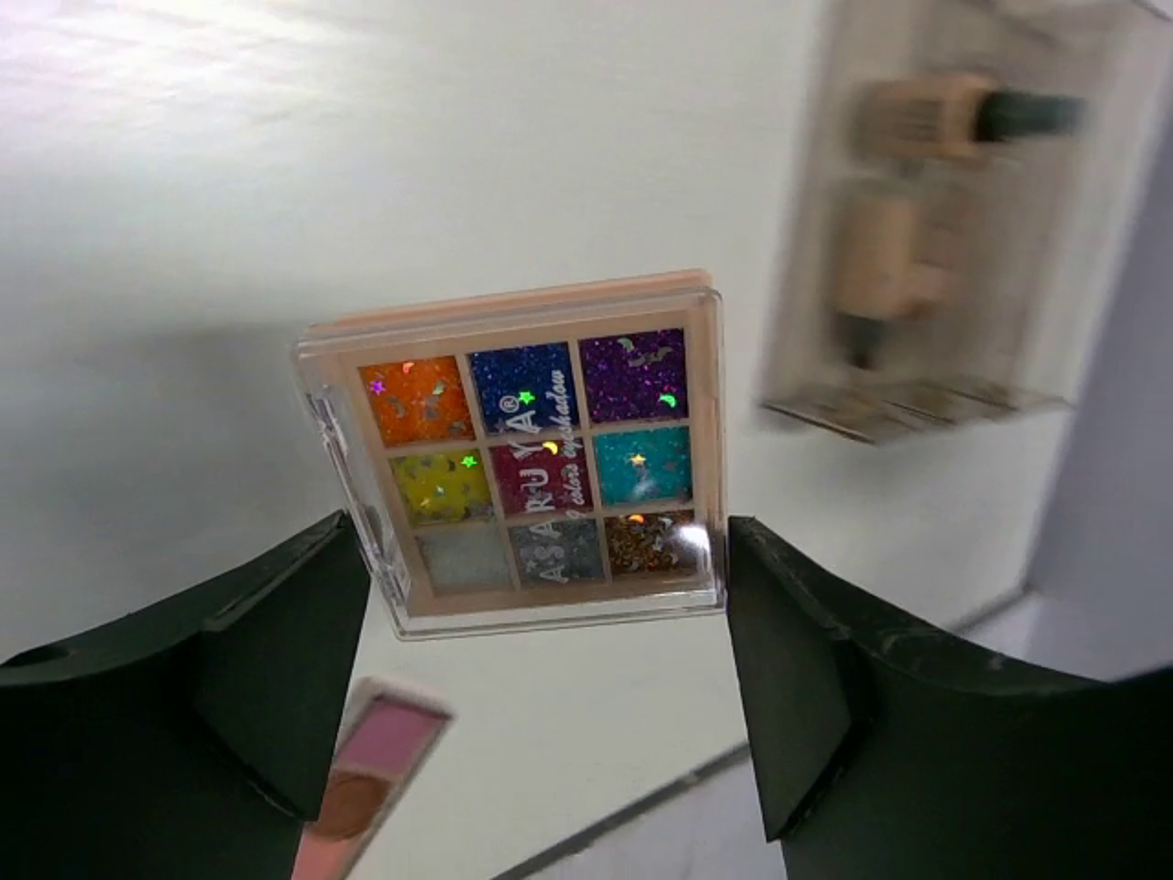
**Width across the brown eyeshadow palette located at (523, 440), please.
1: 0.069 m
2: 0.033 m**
1

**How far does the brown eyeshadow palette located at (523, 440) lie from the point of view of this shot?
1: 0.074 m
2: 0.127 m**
2

